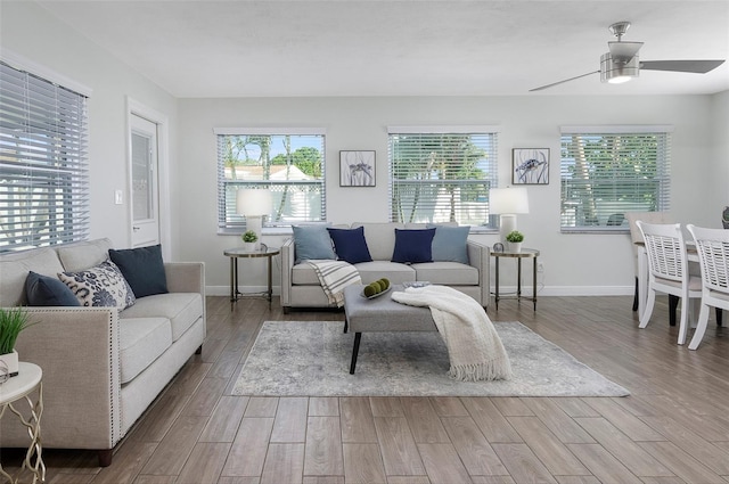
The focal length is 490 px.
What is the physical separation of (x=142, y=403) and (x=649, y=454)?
236cm

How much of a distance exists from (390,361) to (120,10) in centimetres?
299

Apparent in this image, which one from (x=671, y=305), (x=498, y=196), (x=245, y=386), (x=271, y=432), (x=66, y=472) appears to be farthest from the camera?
(x=498, y=196)

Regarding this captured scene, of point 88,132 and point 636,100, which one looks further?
point 636,100

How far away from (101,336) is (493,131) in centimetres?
498

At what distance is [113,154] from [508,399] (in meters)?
3.65

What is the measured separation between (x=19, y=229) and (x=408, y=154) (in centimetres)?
410

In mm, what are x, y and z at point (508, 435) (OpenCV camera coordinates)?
(692, 929, 2334)

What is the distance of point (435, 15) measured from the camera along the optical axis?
3.33 m

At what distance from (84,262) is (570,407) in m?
3.00

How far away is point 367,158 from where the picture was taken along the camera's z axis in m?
5.85

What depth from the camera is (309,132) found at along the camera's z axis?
5.85 m

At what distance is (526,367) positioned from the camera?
330 cm

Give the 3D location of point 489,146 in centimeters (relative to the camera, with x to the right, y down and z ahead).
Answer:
(153, -117, 595)

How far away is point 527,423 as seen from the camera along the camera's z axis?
8.08ft

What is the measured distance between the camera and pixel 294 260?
516cm

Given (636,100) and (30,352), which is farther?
(636,100)

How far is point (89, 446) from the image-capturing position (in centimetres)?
206

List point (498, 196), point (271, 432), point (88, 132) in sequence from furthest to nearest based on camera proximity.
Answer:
point (498, 196), point (88, 132), point (271, 432)

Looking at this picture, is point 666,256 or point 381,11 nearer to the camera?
point 381,11

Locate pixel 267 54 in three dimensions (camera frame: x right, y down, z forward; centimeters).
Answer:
(-83, -161, 417)

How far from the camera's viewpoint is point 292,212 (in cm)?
599

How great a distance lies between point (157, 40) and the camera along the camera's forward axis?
3795 millimetres
